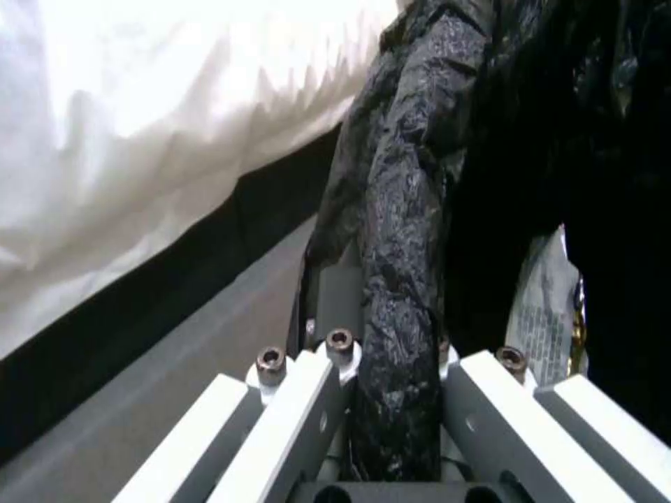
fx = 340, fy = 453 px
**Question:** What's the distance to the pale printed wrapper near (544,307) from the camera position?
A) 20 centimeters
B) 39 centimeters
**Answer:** A

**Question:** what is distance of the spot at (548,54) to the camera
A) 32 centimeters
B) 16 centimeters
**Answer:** B

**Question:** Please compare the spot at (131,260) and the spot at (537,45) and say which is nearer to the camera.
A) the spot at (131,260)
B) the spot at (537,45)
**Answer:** B

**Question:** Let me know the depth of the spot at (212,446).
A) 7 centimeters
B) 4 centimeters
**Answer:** A

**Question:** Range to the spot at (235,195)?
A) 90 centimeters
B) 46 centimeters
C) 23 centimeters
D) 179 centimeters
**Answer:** B

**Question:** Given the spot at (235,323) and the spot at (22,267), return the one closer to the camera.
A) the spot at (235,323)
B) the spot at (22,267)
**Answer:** B

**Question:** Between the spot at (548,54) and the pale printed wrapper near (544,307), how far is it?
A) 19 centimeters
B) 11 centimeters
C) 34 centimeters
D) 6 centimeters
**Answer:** B

